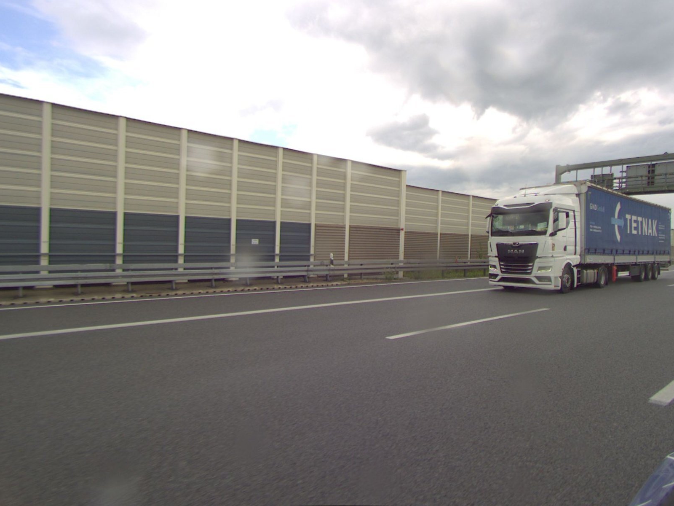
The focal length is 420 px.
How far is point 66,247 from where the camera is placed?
1305 centimetres

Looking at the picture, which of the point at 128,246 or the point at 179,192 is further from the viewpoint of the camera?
the point at 179,192

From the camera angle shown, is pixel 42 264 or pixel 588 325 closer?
pixel 588 325

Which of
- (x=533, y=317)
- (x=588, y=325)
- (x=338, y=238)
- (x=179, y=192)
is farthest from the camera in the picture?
(x=338, y=238)

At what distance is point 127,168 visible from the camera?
1398 cm

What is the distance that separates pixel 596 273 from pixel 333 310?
12.4m

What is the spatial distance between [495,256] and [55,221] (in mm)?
14931

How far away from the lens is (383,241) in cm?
2148

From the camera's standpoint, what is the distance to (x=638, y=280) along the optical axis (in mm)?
19852

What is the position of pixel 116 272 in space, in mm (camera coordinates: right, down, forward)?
(-6575, 554, 12560)

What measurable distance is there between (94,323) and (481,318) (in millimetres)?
7634

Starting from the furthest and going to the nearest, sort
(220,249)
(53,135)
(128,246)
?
(220,249), (128,246), (53,135)

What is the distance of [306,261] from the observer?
675 inches

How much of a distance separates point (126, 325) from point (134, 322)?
1.22 feet

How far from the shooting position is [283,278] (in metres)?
17.1

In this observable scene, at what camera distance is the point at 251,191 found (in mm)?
16861

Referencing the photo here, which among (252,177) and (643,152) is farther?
(643,152)

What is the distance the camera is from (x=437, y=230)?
99.2 feet

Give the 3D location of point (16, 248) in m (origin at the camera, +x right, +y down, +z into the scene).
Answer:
(-9.28, -0.13, 12.28)

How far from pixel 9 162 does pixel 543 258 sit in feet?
55.5

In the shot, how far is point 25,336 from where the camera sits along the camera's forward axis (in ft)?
22.6

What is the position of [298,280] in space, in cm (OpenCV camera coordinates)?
(-155, 106, 1698)

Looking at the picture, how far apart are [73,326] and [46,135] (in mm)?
7843
